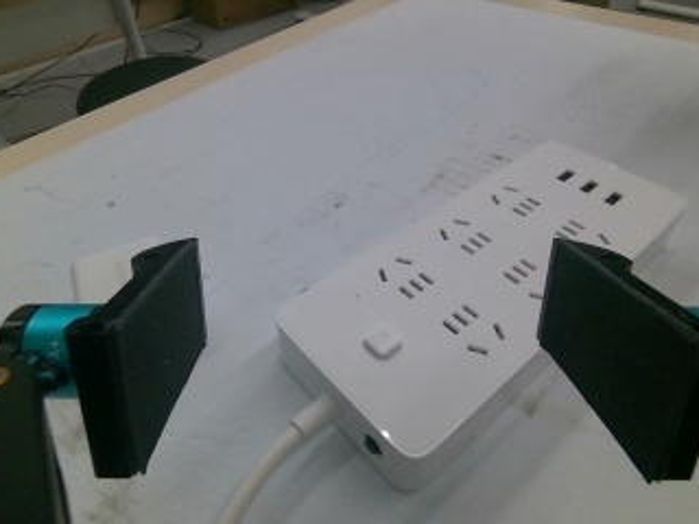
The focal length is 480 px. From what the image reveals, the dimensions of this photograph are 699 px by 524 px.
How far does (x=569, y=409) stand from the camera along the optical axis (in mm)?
204

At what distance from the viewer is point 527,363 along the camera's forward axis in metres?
0.188

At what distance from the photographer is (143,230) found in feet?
0.938

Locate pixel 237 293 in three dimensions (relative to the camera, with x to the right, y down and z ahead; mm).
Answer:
(-60, 17, 250)

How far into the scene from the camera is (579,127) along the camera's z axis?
36.7 cm

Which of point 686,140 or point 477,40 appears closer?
point 686,140

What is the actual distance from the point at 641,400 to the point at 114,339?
83 millimetres

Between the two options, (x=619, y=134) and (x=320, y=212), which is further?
(x=619, y=134)

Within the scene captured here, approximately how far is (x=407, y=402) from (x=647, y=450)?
0.102 meters

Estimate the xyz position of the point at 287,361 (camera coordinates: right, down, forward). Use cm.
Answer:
(-2.8, 4.4, 21.0)

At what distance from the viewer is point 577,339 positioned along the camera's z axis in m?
0.097

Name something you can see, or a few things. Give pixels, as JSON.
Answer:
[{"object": "white cable", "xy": [271, 463]}]

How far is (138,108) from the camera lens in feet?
1.405

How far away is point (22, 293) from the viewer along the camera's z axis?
24.9 cm

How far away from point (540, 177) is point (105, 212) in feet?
0.871

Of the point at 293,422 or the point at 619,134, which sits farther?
the point at 619,134

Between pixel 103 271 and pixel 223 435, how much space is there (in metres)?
0.100

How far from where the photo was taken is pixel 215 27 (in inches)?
89.86
